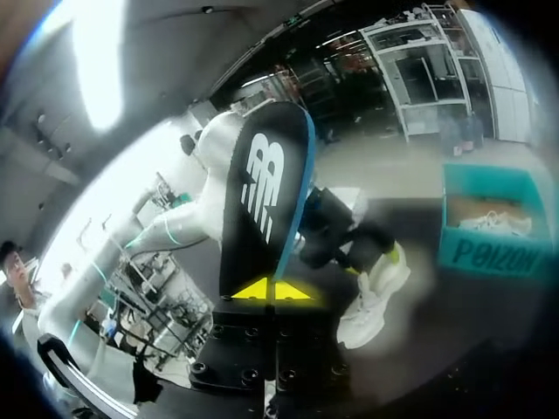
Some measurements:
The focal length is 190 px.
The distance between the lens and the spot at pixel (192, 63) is two hundred seventy-six centimetres.
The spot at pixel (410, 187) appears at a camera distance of one hundred fifty-five centimetres.
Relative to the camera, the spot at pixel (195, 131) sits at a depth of four hundred thirty-three centimetres.
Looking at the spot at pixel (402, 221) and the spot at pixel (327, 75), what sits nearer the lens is the spot at pixel (402, 221).
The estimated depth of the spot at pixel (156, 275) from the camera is two hundred fifty-nine centimetres.
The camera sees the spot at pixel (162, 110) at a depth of three hundred sixty-four centimetres.
